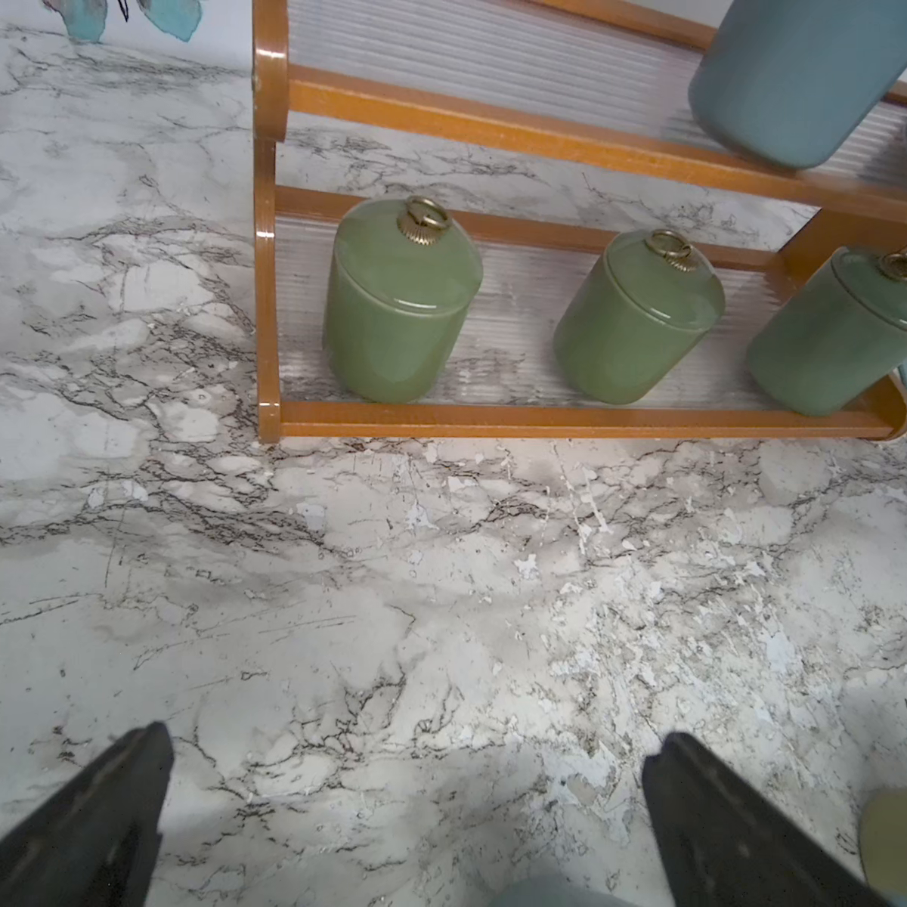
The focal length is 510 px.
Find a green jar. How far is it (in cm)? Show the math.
Location: (404, 281)
Edge pixels: (328, 288), (467, 309)
Size in pixels = √((467 - 328)² + (309 - 288)²) = 141 px
Actual size ≈ 6.7 cm
Depth = focal length · actual size / size in pixels = 510 · 6.7 / 141 = 24.2 cm
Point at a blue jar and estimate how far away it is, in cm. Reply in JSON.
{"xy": [802, 64], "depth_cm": 20.1}
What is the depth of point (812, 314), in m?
0.34
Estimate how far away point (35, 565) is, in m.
0.23
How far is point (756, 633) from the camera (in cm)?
30.7
